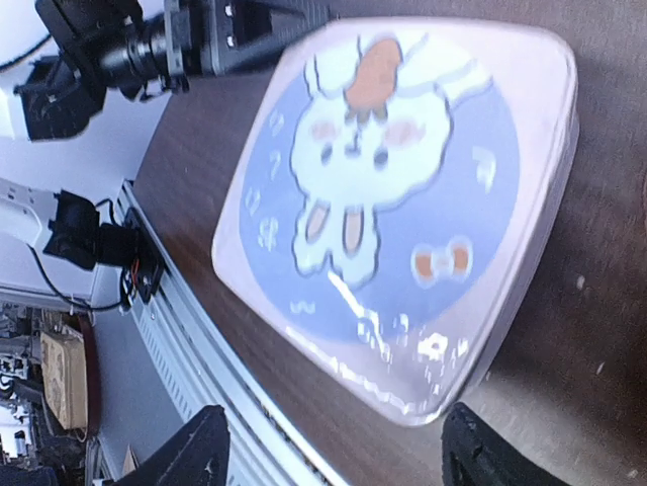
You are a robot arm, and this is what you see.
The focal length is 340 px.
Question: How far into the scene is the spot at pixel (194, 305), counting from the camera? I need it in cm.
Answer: It's about 34.1 cm away.

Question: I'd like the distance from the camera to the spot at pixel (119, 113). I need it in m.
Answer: It's about 0.509 m away.

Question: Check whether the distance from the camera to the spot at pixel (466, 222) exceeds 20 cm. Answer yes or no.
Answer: no

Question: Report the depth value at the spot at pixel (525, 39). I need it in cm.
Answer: Approximately 11.5 cm.

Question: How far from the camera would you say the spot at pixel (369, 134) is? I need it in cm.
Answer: 15.3 cm, roughly.

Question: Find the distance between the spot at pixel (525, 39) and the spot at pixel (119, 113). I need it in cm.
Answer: Somewhere around 62.2 cm.

